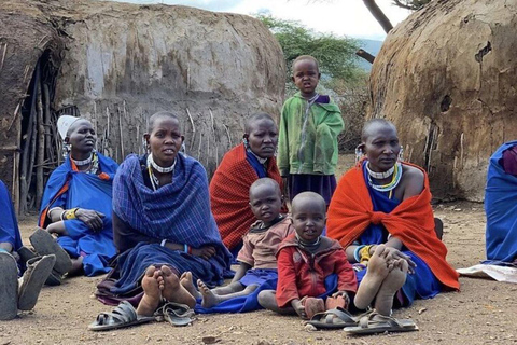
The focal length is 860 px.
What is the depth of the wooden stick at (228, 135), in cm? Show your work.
Endpoints: (225, 124), (231, 147)
True size ≈ 32.6 cm
Size in pixels = √((231 - 225)² + (147 - 124)²) = 24 px
Depth = focal length · true size / size in pixels = 860 · 32.6 / 24 = 1168.2 cm
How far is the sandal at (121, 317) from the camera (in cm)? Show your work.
Endpoints: (88, 328), (154, 316)
True size ≈ 36.1 cm
Size in pixels = √((154 - 88)² + (328 - 316)²) = 67 px
Depth = focal length · true size / size in pixels = 860 · 36.1 / 67 = 463.4 cm
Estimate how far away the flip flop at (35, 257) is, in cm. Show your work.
Endpoints: (17, 265), (58, 265)
True size ≈ 27.3 cm
Size in pixels = 58 - 17 = 41 px
Depth = focal length · true size / size in pixels = 860 · 27.3 / 41 = 572.6 cm
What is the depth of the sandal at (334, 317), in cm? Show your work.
Endpoints: (305, 325), (351, 315)
True size ≈ 24.3 cm
Size in pixels = √((351 - 305)² + (325 - 315)²) = 47 px
Depth = focal length · true size / size in pixels = 860 · 24.3 / 47 = 444.6 cm
